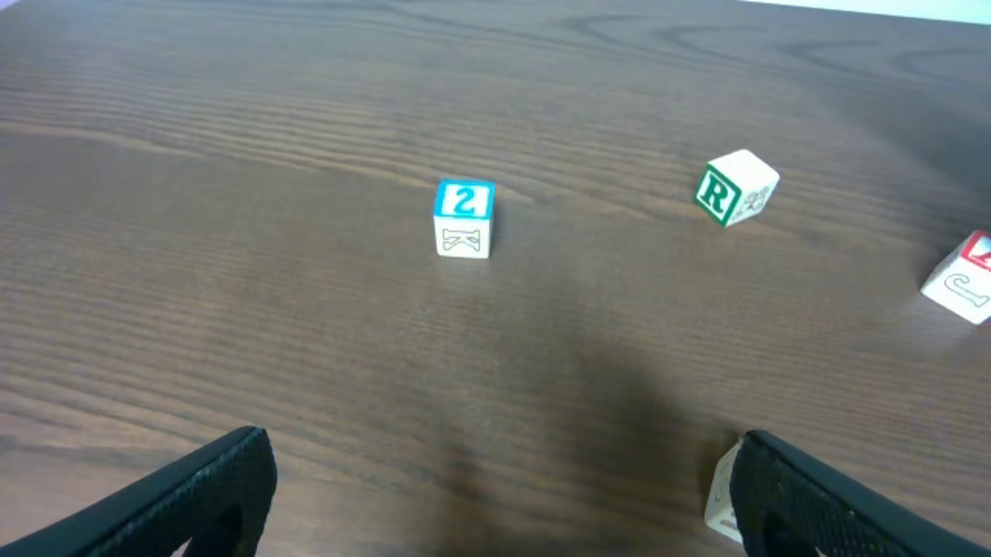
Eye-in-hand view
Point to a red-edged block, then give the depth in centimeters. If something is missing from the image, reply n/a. (963, 279), 26 cm
